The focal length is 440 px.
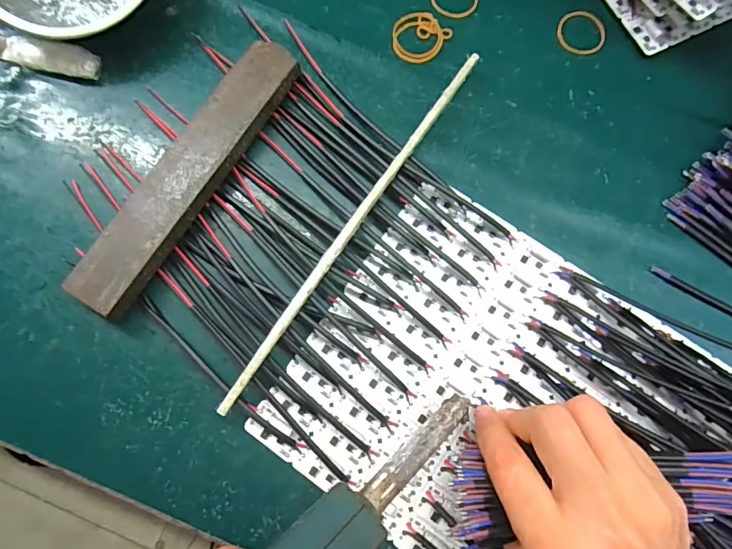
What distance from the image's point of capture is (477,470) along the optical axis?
21.8 centimetres

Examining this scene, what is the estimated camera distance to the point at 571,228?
288 millimetres

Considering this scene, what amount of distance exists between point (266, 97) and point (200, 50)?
0.075m

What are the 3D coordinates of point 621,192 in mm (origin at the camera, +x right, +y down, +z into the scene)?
(173, -55, 295)

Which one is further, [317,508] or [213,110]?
[213,110]

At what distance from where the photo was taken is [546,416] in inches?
7.78

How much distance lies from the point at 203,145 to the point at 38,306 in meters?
0.141

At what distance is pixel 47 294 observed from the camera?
0.885ft

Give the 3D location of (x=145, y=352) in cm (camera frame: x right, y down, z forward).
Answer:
(-13.3, 4.7, 26.4)

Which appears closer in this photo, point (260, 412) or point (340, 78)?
point (260, 412)

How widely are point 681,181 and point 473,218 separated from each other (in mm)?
145

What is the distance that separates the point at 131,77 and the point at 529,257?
0.297m

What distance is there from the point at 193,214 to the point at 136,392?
11.2 centimetres

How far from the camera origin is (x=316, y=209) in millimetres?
287

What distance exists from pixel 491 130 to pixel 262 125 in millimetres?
157

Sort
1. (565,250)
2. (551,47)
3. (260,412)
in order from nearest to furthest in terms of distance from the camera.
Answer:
(260,412)
(565,250)
(551,47)

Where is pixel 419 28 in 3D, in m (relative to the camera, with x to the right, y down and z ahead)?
(0.039, -0.177, 0.314)

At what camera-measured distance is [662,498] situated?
0.590 feet

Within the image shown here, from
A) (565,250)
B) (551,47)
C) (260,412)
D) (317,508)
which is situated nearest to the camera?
(317,508)

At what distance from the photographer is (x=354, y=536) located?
15.6 centimetres

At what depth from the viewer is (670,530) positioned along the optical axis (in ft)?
0.573

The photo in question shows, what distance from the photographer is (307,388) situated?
0.261 meters

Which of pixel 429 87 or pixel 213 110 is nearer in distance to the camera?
pixel 213 110
